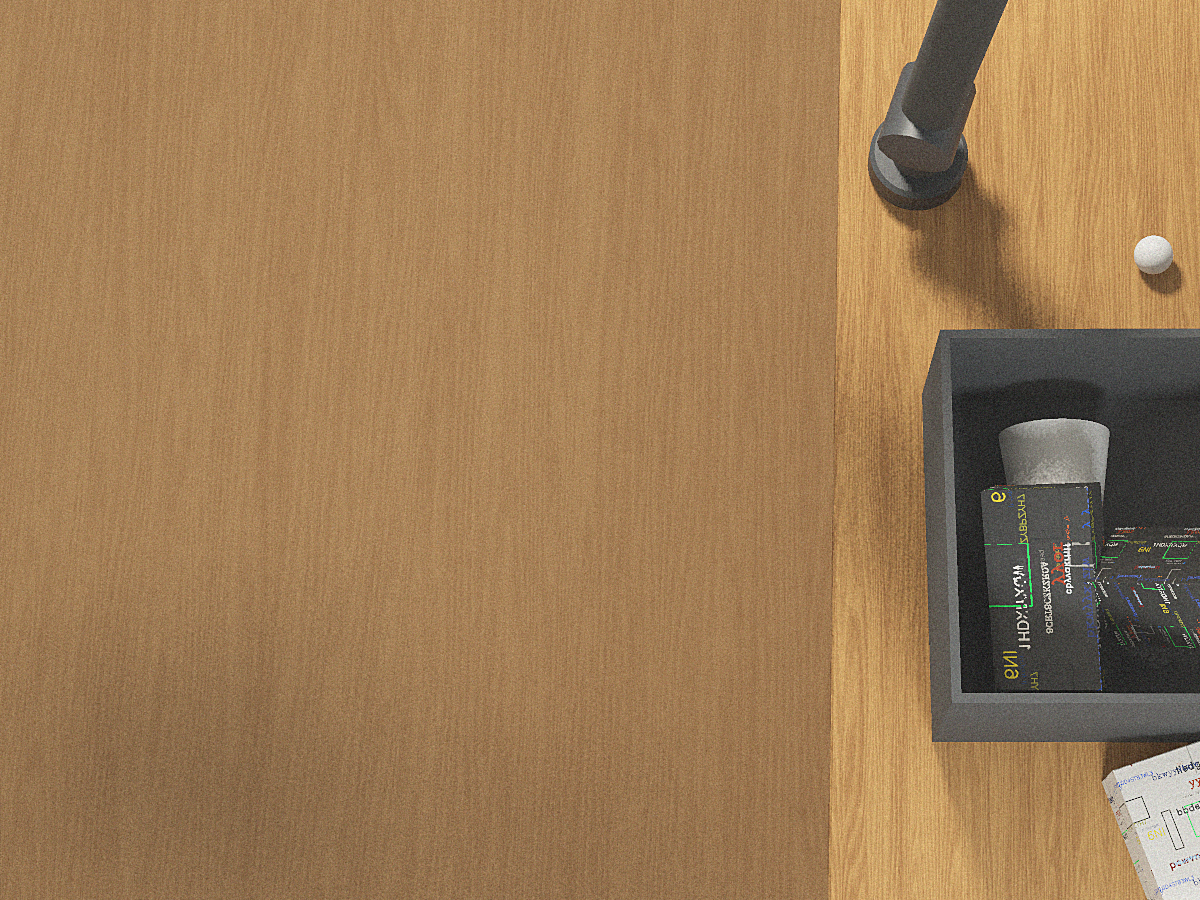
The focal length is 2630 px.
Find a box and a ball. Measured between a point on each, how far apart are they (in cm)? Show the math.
Box: at (1046, 587), depth ≈ 209.5 cm
Ball: at (1153, 254), depth ≈ 224.3 cm
Gap in the image plane ≈ 30.0 cm
Depth gap = 224.3 - 209.5 = 14.8 cm
Straight-line distance = √(gap in the image plane² + depth gap²) = √(30.0² + 14.8²) = 33.5 cm
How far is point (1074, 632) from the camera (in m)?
2.088
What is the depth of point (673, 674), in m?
3.011
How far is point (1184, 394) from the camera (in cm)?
221.8
